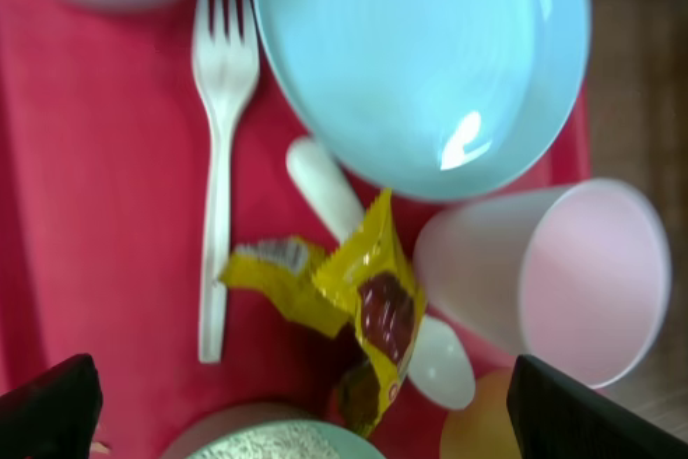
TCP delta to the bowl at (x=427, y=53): right 2 inches, up 2 inches, forward 7 inches
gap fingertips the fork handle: 4 inches
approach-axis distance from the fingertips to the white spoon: 4 inches
